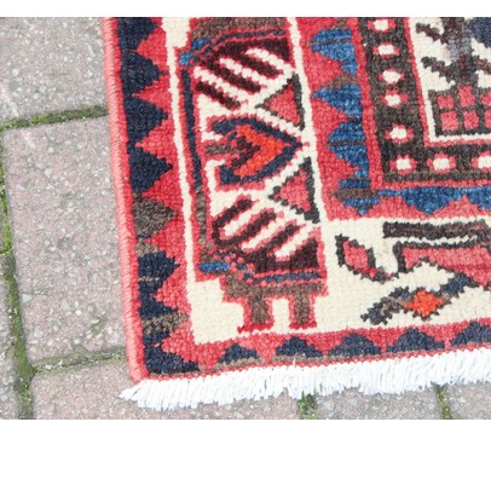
The actual length of the gray paving stone at (109, 404) is close to 20 centimeters.
